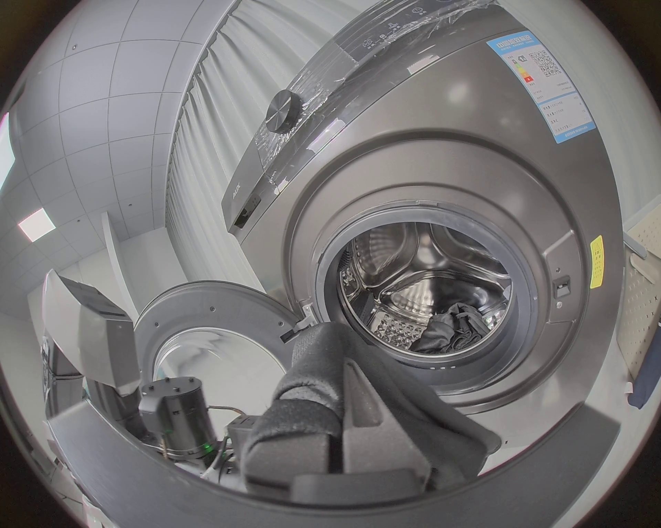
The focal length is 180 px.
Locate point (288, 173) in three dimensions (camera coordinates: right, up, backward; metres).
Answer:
(-0.059, 0.126, -0.227)

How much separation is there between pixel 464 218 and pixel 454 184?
34 mm

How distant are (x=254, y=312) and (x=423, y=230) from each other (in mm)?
426

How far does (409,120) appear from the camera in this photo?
0.13 m

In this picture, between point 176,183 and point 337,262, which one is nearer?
point 337,262

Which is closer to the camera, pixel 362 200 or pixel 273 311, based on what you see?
pixel 362 200

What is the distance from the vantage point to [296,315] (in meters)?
0.34

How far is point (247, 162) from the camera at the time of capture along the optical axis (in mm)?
269

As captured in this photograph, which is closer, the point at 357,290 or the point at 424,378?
the point at 424,378

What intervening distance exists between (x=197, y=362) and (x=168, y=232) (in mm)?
4293

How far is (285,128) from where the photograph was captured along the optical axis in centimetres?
18.5

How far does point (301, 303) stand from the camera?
35.6cm

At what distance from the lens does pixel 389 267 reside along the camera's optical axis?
52.7 centimetres

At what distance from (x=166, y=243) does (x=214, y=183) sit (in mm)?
2869

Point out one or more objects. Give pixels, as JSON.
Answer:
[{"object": "garment", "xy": [324, 356]}]

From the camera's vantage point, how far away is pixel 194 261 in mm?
2248

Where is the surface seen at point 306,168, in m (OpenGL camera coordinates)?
(-0.032, 0.121, -0.209)

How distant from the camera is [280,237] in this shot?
0.29 metres
